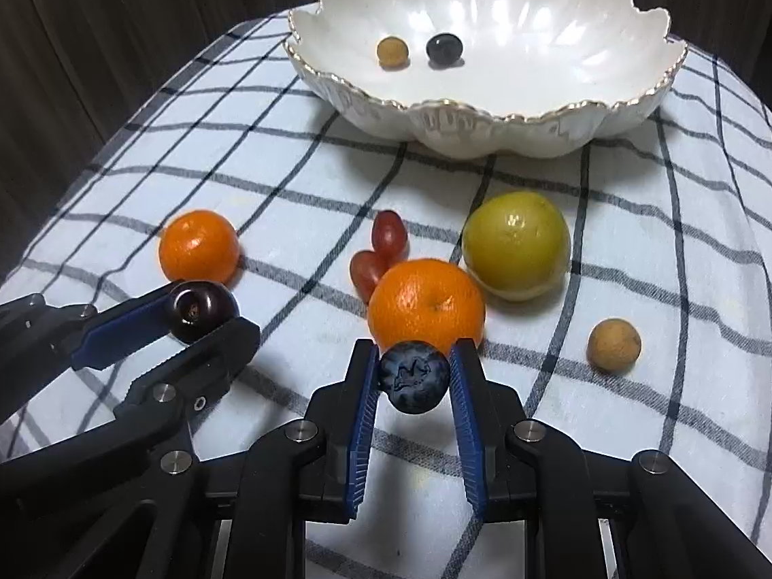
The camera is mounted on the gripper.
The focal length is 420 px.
Query: Which is smaller in real life, the small brown round fruit near <613, 341> or the green-yellow fruit near <515, 237>?
Result: the small brown round fruit
Query: which way should the small brown round fruit near <613, 341> move sideways to be horizontally centered in the image? one word please.
Result: left
Query: Picture-wise, does getting the small blueberry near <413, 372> to the green-yellow fruit near <515, 237> require moving it down or up?
Result: up
Query: To put the small brown round fruit near <613, 341> where the small blueberry is, should it go right or left in the photo?
Result: left
Query: If the robot picked up the green-yellow fruit near <515, 237> and carried it over to the small brown round fruit near <613, 341>, would it move up or down in the image?
Result: down
Query: The camera is staying still. Which way should the green-yellow fruit near <515, 237> move so it's centred from side to side in the photo?
Result: left
